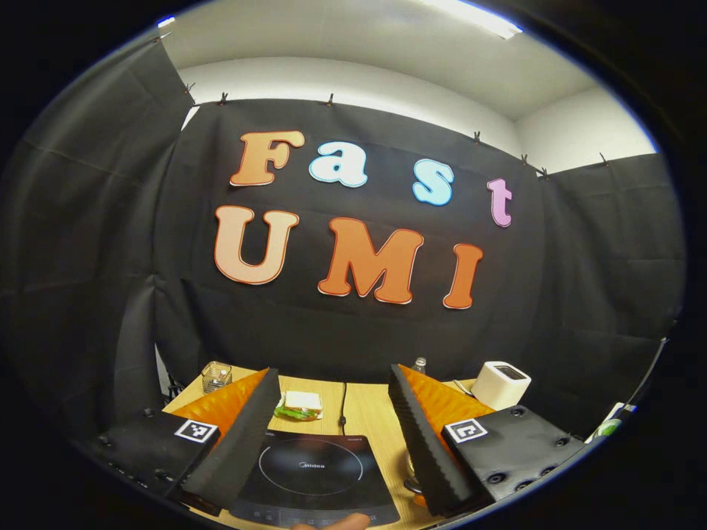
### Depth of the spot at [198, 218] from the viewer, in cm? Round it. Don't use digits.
eighty centimetres

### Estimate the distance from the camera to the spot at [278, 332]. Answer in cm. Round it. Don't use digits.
eighty-four centimetres

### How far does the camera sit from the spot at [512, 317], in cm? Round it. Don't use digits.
ninety-eight centimetres

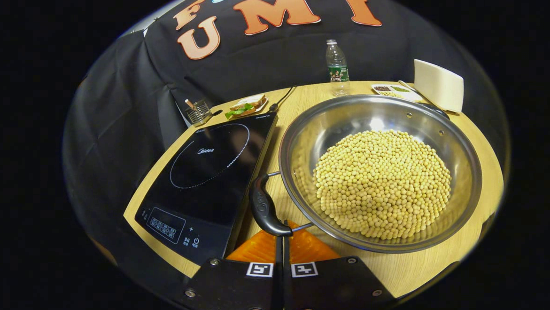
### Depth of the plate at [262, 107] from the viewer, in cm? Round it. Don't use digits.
forty-eight centimetres

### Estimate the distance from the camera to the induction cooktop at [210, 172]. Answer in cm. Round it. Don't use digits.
twenty-two centimetres

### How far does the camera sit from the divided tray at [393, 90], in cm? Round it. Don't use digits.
thirty-four centimetres

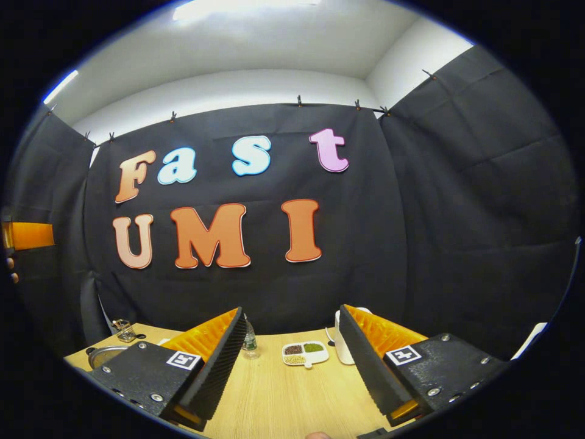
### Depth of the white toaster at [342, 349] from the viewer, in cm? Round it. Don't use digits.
forty-four centimetres

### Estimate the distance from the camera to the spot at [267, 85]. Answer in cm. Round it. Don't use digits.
one hundred forty-one centimetres

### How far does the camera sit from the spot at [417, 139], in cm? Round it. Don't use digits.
eighty-four centimetres

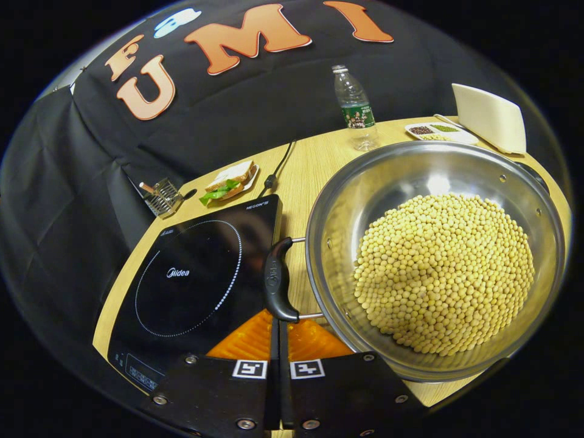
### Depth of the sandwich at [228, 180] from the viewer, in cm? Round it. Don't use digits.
thirty-nine centimetres

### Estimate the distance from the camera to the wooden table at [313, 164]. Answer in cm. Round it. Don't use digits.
forty-two centimetres

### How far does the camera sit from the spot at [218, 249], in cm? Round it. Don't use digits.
twenty-one centimetres

